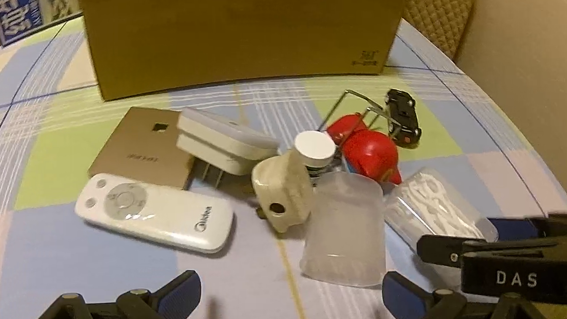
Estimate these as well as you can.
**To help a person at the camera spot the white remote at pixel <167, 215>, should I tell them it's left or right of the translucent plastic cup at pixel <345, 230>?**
left

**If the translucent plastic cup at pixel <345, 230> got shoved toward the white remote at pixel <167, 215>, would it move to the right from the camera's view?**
no

